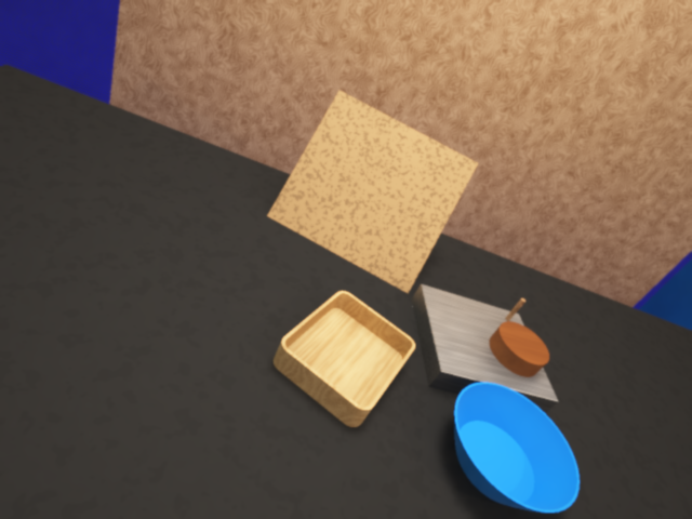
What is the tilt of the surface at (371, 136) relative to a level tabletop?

about 52 degrees

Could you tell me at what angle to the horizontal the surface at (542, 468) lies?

about 57 degrees

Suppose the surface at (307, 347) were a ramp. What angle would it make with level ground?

about 0 degrees

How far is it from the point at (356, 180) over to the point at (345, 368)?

about 0.187 metres

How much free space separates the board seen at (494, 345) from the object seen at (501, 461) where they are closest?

about 0.009 metres

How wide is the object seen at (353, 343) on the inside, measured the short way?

about 0.067 metres

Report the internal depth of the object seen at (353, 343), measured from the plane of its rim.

about 0.017 metres

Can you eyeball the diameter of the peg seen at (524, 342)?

about 0.045 metres

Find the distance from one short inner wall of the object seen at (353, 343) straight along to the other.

about 0.082 metres

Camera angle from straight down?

about 56 degrees

